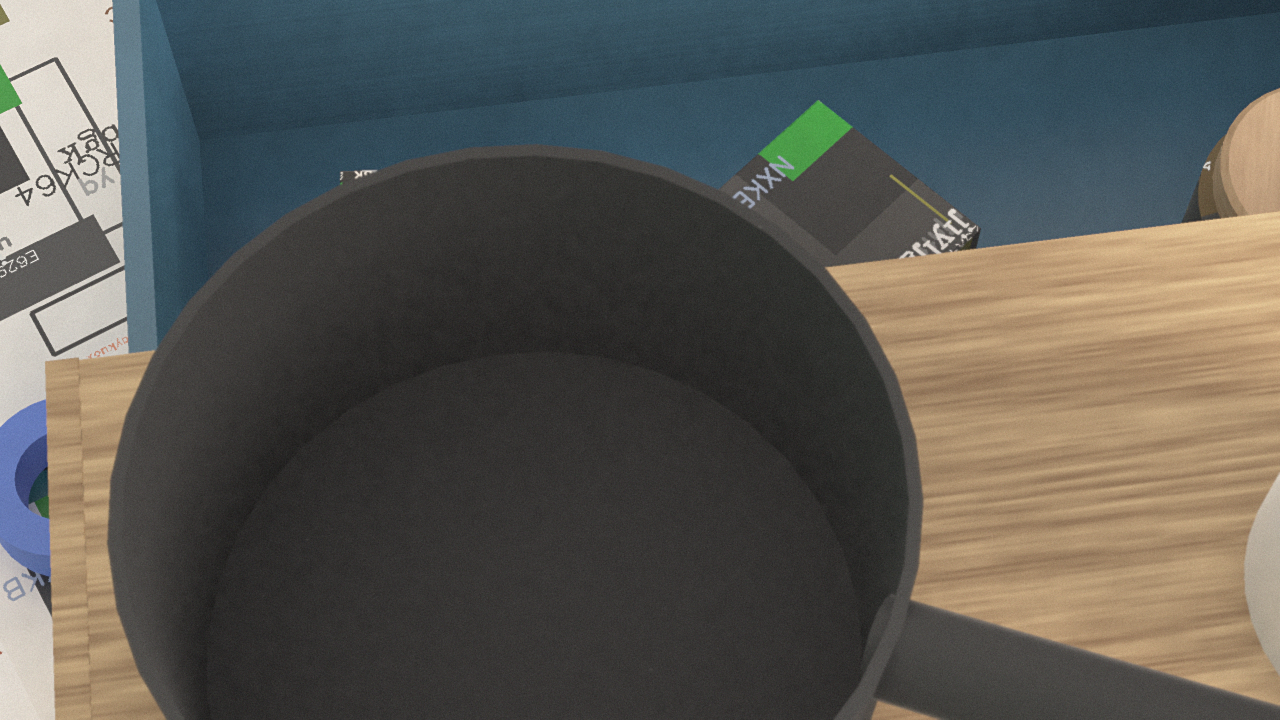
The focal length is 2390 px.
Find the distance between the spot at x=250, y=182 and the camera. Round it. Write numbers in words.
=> Eighty-three centimetres.
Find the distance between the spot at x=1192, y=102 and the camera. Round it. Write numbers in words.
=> Eighty-four centimetres.
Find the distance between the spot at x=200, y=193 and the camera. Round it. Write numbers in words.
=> Eighty-two centimetres.
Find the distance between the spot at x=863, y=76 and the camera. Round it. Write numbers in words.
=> Eighty-four centimetres.
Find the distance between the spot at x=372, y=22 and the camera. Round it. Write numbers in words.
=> Seventy-nine centimetres.
